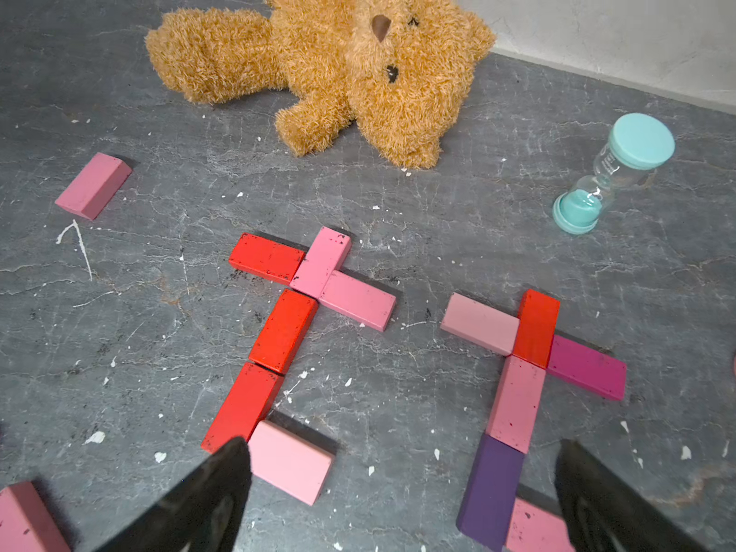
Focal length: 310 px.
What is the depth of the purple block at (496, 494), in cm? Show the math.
True size ≈ 3.3 cm
Edges: (467, 486), (514, 500)
Apparent size = sqrt((514 - 467)^2 + (500 - 486)^2) = 49 px
Distance from the camera = focal length * true size / apparent size = 310 * 3.3 / 49 = 20.9 cm
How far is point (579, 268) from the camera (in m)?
0.29
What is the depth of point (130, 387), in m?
0.24
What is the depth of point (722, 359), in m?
0.27
